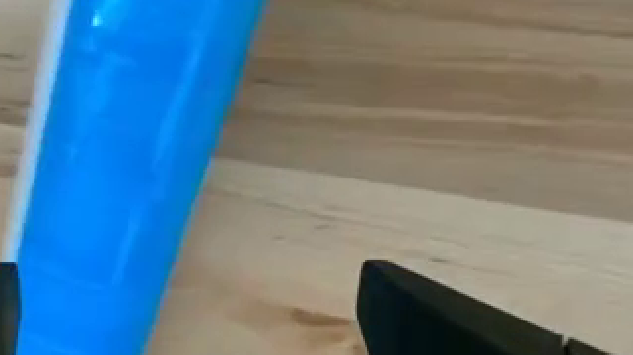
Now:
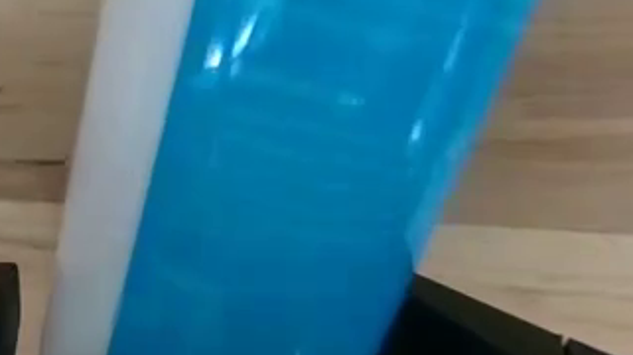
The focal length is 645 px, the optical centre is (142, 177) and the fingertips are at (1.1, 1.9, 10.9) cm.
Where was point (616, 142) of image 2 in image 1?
[379, 124]
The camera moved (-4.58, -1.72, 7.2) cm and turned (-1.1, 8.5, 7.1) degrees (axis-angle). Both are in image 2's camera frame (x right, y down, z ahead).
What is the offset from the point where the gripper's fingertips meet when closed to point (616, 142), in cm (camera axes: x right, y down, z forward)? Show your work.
Match in image 1: (379, 124)
Lens distortion: small
With the camera's turn undone = (379, 124) rotated by (1.1, -8.5, -7.1) degrees = (267, 92)
Parallax in x = 267 - 616 = -349 px
Pixels from centre = 267 - 142 = 125 px
Depth = (focal length · move right - pixels from centre · move ahead) / parallax = (645 · (-4.58) - 125 · 7.2) / (-349) = (-2954.1 - 900) / (-349) = -3854.1 / (-349) = 11.0 cm
Right of the camera = (x - centre x) · depth / focal length = (616 - 142) · 11.0 / 645 = 8.1 cm
Down from the camera = (y - centre y) · depth / focal length = (142 - 177) · 11.0 / 645 = -0.6 cm
From the fingertips = (right, down, depth) - fingertips = (8.1, -0.6, 11.0) - (1.1, 1.9, 10.9) = (7.0, -2.5, 0.1) cm
Between the fingers? no
